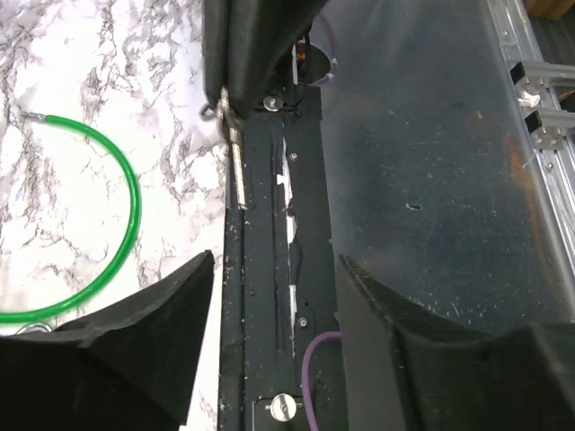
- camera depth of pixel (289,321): 44.9 cm
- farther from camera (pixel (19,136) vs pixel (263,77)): pixel (19,136)
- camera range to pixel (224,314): 44.4 cm
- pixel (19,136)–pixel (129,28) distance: 24.7 cm
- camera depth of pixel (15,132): 48.1 cm
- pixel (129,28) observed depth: 57.3 cm
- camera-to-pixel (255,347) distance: 43.5 cm
